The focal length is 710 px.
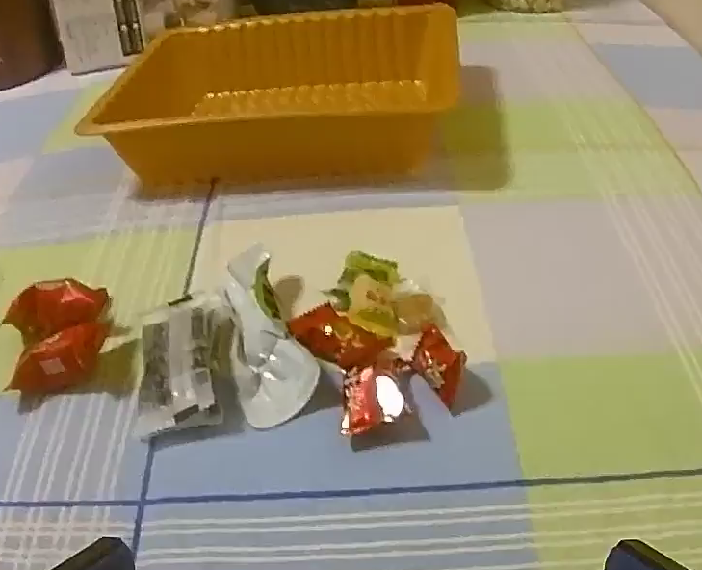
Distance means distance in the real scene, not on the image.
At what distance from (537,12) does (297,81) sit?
1.015 ft

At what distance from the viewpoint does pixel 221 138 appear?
0.49 metres

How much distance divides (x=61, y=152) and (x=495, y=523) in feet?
1.65

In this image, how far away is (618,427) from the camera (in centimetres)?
32.0

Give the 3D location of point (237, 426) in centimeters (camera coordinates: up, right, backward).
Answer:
(-6.8, -5.6, -34.4)

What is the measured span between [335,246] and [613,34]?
1.524 ft

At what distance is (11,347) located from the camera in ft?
1.34

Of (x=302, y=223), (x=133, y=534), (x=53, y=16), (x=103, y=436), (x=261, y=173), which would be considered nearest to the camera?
(x=133, y=534)

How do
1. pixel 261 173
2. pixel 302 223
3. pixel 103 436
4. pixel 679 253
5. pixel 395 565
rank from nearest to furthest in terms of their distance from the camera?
1. pixel 395 565
2. pixel 103 436
3. pixel 679 253
4. pixel 302 223
5. pixel 261 173

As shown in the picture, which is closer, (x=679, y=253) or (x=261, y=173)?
(x=679, y=253)

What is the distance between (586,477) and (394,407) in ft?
0.30

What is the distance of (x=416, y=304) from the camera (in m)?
0.39

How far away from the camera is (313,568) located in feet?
0.92

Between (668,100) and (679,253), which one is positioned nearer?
(679,253)

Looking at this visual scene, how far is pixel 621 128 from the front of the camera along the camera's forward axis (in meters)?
0.55

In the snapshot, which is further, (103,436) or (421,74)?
(421,74)

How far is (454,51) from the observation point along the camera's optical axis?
0.52 m

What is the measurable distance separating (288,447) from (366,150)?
239 millimetres

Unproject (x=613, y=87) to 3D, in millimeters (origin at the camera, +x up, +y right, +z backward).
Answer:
(184, 234, -607)

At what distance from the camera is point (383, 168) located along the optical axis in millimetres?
509

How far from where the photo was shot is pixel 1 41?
720mm

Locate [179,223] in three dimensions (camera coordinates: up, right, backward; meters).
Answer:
(0.044, -0.119, -0.495)

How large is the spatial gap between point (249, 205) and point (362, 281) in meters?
0.15
